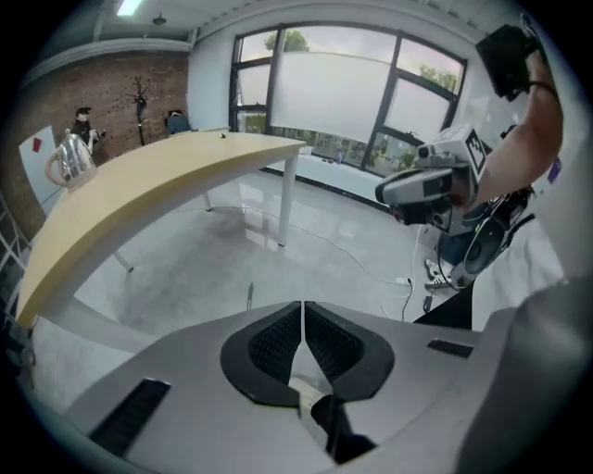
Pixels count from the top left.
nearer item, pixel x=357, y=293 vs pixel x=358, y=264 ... pixel x=357, y=293
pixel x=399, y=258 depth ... 112.2 cm
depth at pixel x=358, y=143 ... 159.5 cm
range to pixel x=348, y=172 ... 165.8 cm
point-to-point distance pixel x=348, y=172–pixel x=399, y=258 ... 119.7 cm
